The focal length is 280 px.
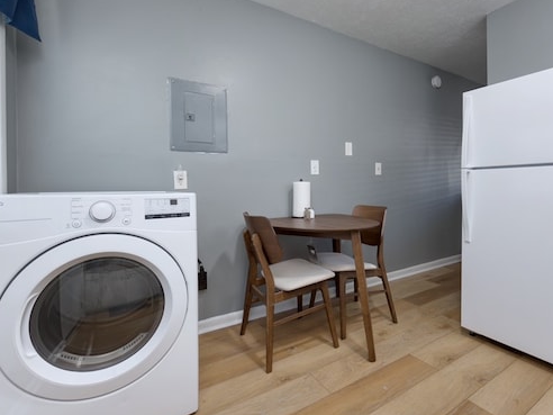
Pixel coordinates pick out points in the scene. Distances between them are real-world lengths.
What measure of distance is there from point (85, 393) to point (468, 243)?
195 centimetres

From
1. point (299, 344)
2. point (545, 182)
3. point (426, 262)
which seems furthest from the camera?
point (426, 262)

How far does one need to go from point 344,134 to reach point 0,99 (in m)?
2.10

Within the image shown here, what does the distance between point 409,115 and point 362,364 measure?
2373 mm

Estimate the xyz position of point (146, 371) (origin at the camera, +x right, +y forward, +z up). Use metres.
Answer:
(-0.47, 1.08, -0.60)

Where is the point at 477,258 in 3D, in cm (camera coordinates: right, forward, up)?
(120, 160, -30)

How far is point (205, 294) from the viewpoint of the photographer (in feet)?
6.35

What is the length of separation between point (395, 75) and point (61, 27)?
258 cm

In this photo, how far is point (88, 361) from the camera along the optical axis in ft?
3.51

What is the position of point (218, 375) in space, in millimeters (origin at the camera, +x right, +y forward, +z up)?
(-283, 1472, -842)

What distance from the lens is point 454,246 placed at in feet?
10.6

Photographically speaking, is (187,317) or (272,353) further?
(272,353)

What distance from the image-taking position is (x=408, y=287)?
2.56 meters

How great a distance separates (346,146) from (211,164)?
3.91 feet

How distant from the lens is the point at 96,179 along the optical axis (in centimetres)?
165

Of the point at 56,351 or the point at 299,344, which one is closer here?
the point at 56,351

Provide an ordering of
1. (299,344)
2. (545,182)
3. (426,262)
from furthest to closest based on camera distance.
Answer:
(426,262)
(299,344)
(545,182)

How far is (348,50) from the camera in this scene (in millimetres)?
2375

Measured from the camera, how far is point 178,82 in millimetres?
1783

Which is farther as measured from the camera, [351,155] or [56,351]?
[351,155]

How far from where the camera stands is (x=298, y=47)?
2.15 meters

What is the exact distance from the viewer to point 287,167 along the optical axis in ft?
7.04

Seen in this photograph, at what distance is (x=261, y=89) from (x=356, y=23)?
0.99 m
